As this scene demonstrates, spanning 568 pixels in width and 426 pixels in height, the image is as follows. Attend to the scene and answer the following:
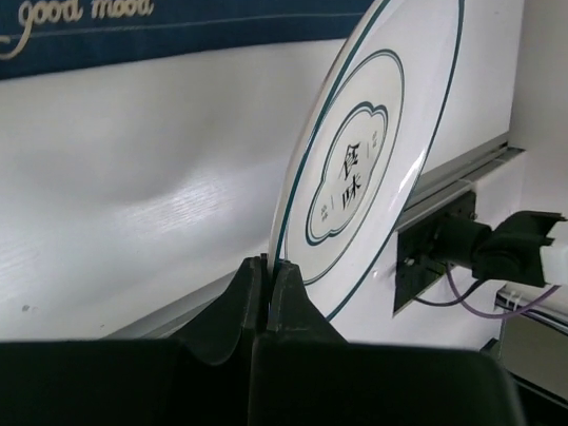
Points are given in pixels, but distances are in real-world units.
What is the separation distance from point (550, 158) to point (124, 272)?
0.708 m

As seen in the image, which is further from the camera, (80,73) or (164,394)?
(80,73)

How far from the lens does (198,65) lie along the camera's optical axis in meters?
0.288

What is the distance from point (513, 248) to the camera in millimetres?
465

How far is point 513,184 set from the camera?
71.7 centimetres

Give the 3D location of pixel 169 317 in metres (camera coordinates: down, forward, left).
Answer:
(0.082, 0.322, 0.090)

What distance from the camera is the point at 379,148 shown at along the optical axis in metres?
0.219

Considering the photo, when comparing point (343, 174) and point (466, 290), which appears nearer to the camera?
point (343, 174)

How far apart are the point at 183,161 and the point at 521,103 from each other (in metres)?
0.636

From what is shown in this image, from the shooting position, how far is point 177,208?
30.2 centimetres

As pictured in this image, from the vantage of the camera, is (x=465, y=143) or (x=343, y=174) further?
(x=465, y=143)

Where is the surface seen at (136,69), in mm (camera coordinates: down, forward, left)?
(-90, 260, 92)

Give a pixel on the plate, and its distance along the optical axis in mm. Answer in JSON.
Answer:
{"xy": [370, 147], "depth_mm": 209}

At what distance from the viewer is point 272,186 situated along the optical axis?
359mm

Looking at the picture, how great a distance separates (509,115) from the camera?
2.161ft

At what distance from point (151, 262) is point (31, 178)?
0.314 ft

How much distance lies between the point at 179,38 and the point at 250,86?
0.066 m

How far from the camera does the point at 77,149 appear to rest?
0.248 metres
